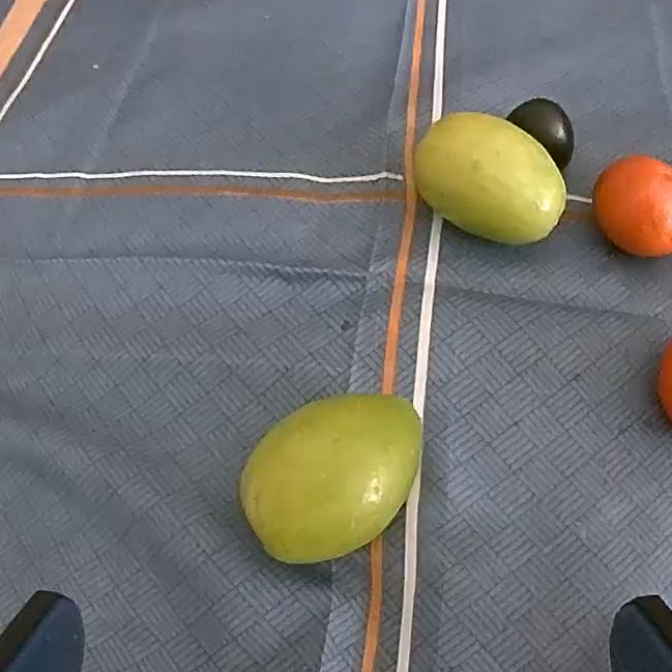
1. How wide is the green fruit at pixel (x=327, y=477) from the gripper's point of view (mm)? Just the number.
49
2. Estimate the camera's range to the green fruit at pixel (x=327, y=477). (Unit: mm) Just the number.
151
